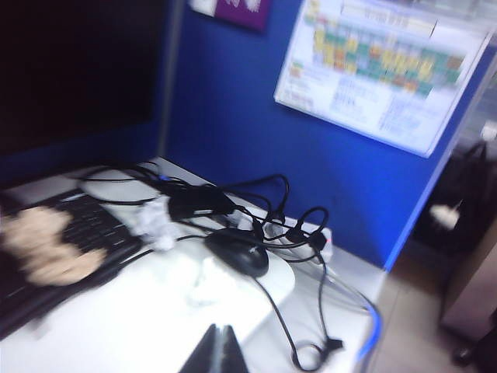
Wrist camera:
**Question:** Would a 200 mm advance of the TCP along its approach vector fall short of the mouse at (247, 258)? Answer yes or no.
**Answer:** Yes

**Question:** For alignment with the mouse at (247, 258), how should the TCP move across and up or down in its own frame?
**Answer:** 5 mm left, then 258 mm down

